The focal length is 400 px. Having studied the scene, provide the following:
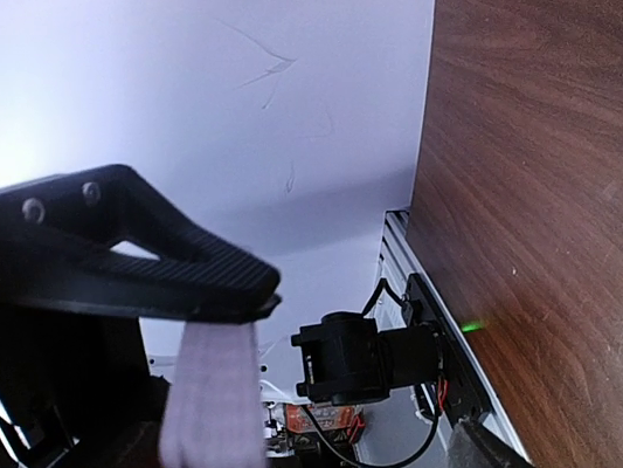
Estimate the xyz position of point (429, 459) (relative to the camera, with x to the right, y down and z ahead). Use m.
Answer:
(0.145, 0.272, 0.414)

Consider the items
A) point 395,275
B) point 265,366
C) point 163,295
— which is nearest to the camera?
point 163,295

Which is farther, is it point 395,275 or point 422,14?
point 395,275

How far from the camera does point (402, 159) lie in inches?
20.14

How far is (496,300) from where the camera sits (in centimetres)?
30.2

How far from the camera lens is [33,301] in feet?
0.237

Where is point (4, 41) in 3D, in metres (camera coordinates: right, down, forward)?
(-0.371, -0.235, 0.340)

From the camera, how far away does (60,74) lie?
0.382 metres

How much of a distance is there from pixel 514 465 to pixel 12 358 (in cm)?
13.2

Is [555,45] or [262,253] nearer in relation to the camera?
[555,45]

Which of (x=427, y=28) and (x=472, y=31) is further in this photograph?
(x=427, y=28)

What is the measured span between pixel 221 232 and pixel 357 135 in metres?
0.224

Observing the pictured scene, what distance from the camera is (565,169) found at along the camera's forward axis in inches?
8.39

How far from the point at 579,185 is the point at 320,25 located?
0.320 metres

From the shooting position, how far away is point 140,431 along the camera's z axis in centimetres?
8.6

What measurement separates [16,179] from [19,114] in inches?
3.92

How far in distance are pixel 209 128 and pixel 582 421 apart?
1.528 feet

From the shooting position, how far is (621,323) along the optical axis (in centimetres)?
17.0

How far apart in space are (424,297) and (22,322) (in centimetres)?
39.7

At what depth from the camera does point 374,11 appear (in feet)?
1.288

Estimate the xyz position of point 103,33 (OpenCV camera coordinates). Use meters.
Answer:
(-0.234, -0.228, 0.367)

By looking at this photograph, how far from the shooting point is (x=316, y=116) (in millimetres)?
463

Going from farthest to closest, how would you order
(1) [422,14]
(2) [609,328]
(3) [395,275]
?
(3) [395,275] > (1) [422,14] > (2) [609,328]
